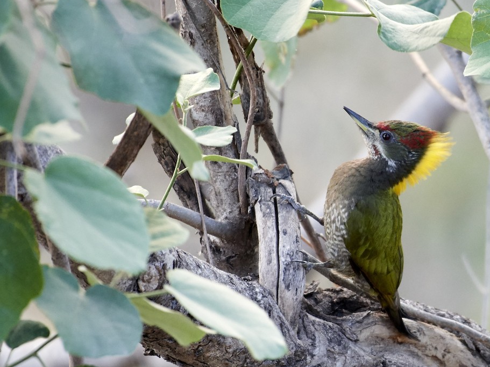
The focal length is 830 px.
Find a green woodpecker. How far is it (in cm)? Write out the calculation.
Location: (377, 206)
Edges: (360, 285), (397, 120)
Size in pixels = √((397 − 360)² + (285 − 120)²) = 169 px
Actual size ≈ 14.0 cm
Depth = focal length × actual size / size in pixels = 830 × 14.0 / 169 = 68.8 cm
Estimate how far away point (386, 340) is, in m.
0.587
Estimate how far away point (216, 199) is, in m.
0.594
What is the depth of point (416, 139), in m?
0.704
